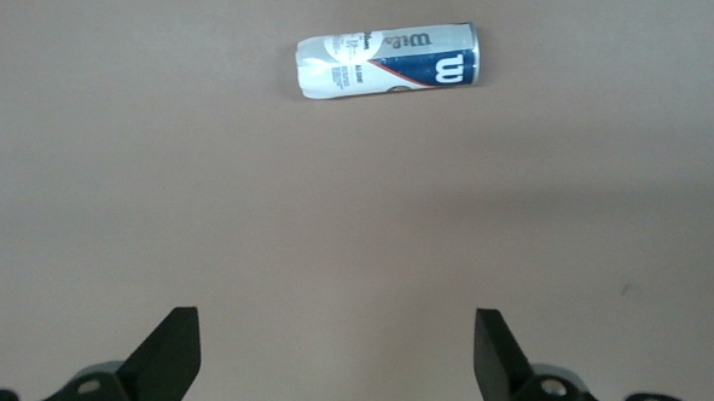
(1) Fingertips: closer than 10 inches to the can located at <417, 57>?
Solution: nope
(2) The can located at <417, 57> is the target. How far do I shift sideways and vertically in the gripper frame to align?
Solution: right 2.7 inches, up 5.7 inches
